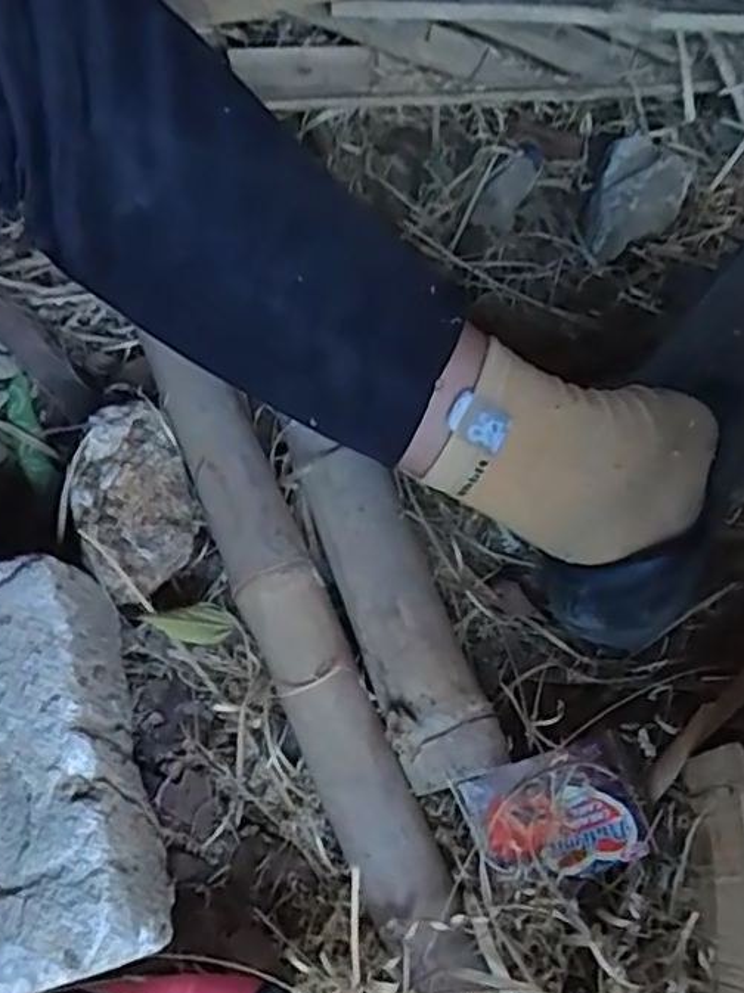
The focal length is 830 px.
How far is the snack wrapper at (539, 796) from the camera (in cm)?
43.1
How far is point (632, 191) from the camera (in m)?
0.572
